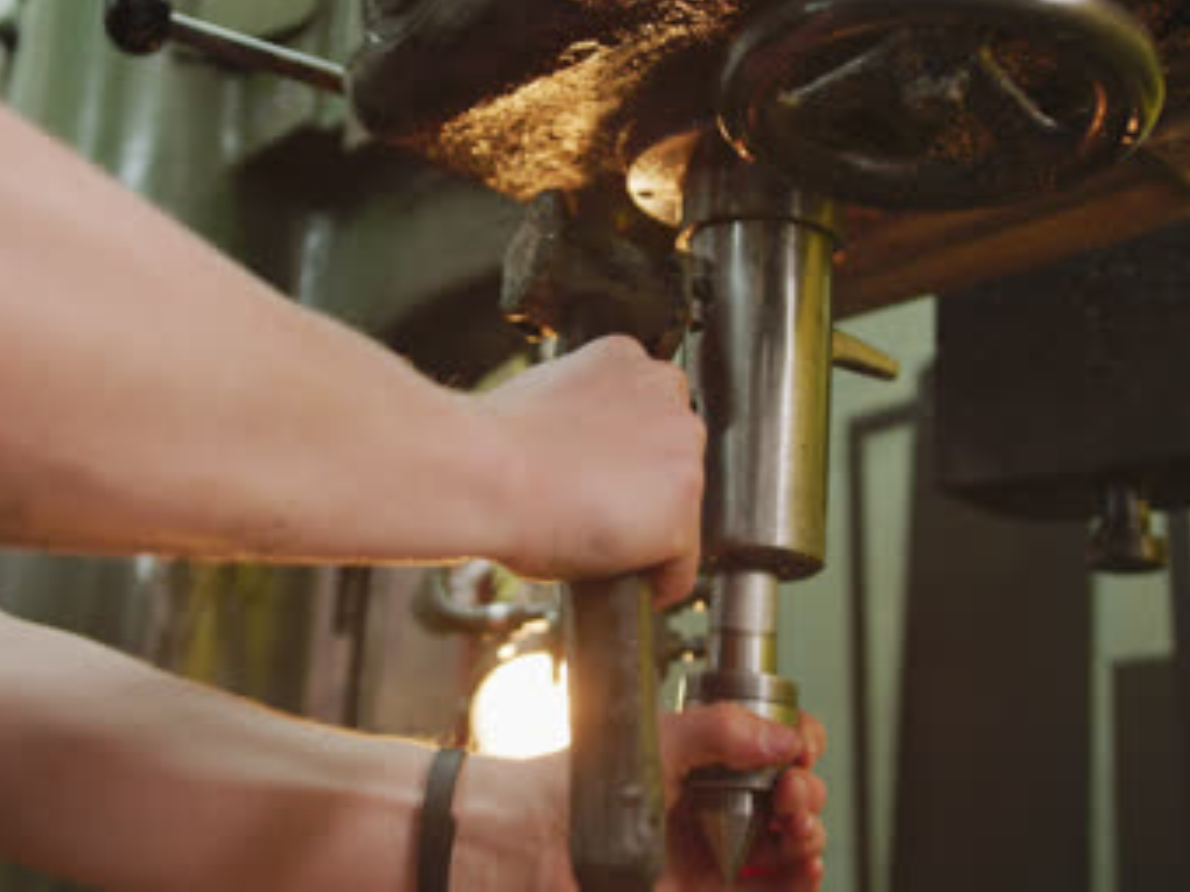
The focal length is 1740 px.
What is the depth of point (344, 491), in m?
0.56
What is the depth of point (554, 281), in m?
0.70
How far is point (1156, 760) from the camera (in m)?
1.17
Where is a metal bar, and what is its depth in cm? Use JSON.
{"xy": [257, 54], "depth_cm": 84.8}
